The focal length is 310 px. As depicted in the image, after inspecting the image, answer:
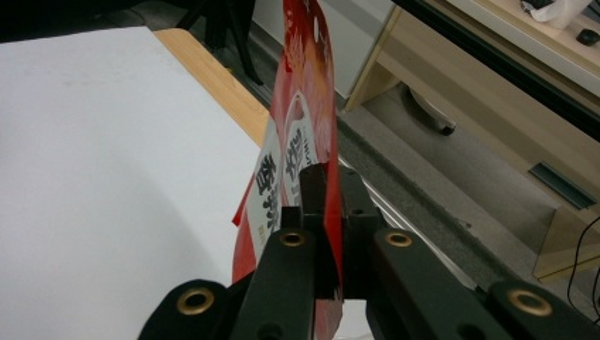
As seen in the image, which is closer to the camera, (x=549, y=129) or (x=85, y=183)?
(x=85, y=183)

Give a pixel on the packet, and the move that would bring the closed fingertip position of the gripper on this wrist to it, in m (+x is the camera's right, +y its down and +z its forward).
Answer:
(302, 135), offset (-0.008, -0.023, 0.014)

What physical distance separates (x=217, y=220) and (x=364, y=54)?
1.247 m

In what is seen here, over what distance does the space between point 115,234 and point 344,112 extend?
1.410m

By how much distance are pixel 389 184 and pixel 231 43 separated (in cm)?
113.8

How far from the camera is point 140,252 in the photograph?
0.346 meters

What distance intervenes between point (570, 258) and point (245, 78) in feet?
5.261

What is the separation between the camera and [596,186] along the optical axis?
3.385ft

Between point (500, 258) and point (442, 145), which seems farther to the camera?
point (442, 145)

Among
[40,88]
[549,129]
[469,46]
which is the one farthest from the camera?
[549,129]

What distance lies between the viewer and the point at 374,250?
71mm

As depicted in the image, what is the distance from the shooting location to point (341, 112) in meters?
1.623

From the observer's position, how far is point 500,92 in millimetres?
1116

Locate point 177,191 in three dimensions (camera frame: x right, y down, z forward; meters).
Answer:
(-0.160, 0.028, 0.406)

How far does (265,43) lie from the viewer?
179.9 cm

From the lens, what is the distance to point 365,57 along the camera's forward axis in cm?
141.3

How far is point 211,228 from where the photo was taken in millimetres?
387

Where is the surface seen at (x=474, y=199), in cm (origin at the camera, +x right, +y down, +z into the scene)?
(86.1, 14.0, 149.4)
